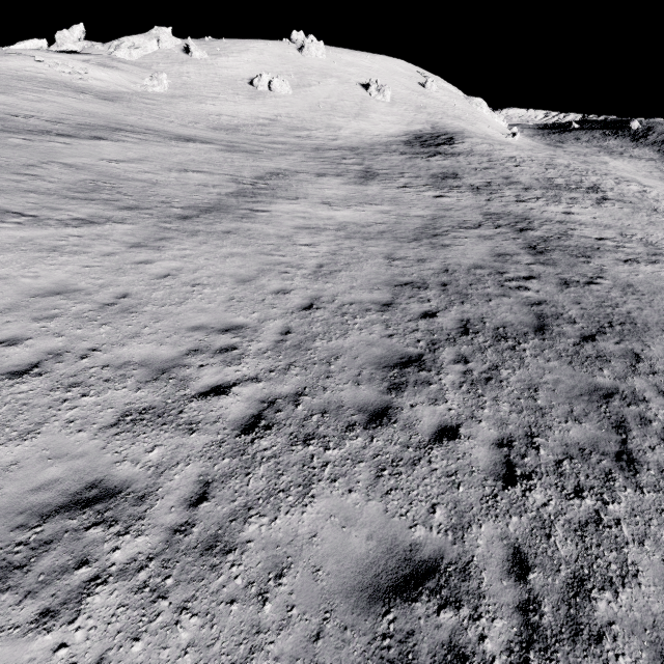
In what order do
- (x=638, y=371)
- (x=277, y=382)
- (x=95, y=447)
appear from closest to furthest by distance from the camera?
(x=95, y=447) → (x=277, y=382) → (x=638, y=371)

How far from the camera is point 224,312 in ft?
26.7

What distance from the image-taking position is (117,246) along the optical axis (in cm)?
1026

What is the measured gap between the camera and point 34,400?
5.31m

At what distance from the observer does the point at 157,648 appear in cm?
318

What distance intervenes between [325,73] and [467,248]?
273 feet

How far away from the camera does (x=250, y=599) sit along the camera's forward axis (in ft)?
11.7

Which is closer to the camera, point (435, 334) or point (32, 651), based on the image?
point (32, 651)

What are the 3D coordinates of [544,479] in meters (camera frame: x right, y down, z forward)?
(3.24, 2.26, 5.07)

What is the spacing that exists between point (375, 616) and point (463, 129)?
7855 cm

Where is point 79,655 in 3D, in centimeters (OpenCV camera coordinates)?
(-235, 301, 309)

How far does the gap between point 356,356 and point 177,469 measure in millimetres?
4007

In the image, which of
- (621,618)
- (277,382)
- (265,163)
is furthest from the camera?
(265,163)

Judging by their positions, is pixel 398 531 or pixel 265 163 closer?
pixel 398 531

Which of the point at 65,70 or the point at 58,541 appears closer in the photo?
the point at 58,541

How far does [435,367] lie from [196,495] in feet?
16.6

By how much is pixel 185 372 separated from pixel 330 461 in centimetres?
325

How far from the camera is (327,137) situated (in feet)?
162

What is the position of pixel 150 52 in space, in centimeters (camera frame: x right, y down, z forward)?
(-3797, -5864, 6962)

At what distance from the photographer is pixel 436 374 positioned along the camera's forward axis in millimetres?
6992

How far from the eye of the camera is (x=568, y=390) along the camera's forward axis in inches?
270

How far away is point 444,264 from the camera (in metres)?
12.4

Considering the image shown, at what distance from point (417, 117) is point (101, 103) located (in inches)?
2265
